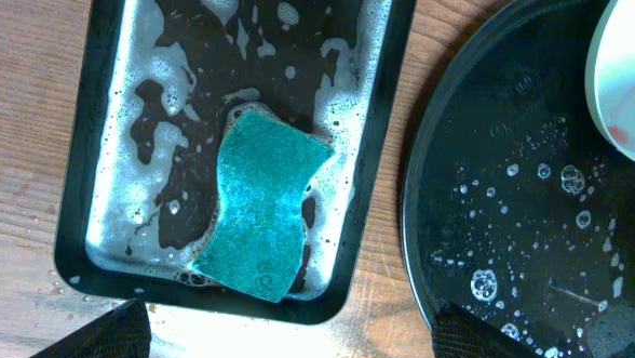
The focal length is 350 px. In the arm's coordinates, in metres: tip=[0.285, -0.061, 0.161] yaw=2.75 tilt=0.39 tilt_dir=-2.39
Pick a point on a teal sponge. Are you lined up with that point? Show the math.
Teal sponge: pixel (262, 206)
Spot straight below the gripper: (256, 224)
Offset right in the image ~ 0.005 m
Offset up in the image ~ 0.013 m
Image right, in the arm's axes = (cos(yaw), sin(yaw)) = (cos(2.75), sin(2.75)) = (-0.924, 0.382)
Image up, in the arm's axes = (-sin(yaw), cos(yaw)) = (-0.382, -0.924)
Move = offset right * image right + offset up * image up = 0.005 * (-0.924, 0.382) + 0.013 * (-0.382, -0.924) = (-0.010, -0.010) m
Goal = tip + move = (0.285, -0.061) + (-0.010, -0.010) = (0.275, -0.071) m
Distance to move = sqrt((-0.010)**2 + (-0.010)**2) = 0.014 m
Lined up (within 0.02 m)? 0.014 < 0.02, so yes
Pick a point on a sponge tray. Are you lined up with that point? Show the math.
Sponge tray: pixel (71, 233)
Spot straight below the gripper: (256, 224)
Offset right in the image ~ -0.119 m
Offset up in the image ~ -0.006 m
Image right, in the arm's axes = (cos(yaw), sin(yaw)) = (cos(2.75), sin(2.75)) = (-0.924, 0.382)
Image up, in the arm's axes = (-sin(yaw), cos(yaw)) = (-0.382, -0.924)
Move = offset right * image right + offset up * image up = -0.119 * (-0.924, 0.382) + (-0.006) * (-0.382, -0.924) = (0.112, -0.040) m
Goal = tip + move = (0.285, -0.061) + (0.112, -0.040) = (0.397, -0.101) m
Distance to move = sqrt(0.112**2 + (-0.040)**2) = 0.119 m
Lined up (within 0.02 m)? 0.119 >= 0.02, so no
